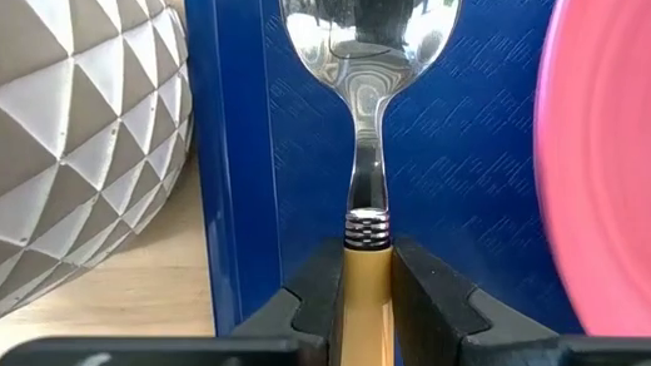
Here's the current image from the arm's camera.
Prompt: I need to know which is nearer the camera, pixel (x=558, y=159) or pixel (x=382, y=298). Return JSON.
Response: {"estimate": "pixel (x=382, y=298)"}

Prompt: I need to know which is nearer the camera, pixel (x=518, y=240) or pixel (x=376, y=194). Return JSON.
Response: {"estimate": "pixel (x=376, y=194)"}

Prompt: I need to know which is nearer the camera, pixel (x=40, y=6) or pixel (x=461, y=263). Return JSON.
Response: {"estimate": "pixel (x=40, y=6)"}

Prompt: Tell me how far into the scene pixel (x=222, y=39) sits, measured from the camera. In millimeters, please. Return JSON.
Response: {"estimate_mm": 140}

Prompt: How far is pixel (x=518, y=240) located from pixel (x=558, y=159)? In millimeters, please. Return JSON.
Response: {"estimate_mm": 40}

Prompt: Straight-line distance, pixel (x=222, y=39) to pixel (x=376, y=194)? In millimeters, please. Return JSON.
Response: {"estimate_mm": 82}

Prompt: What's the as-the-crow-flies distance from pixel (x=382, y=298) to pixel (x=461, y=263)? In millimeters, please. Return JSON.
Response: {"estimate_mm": 67}

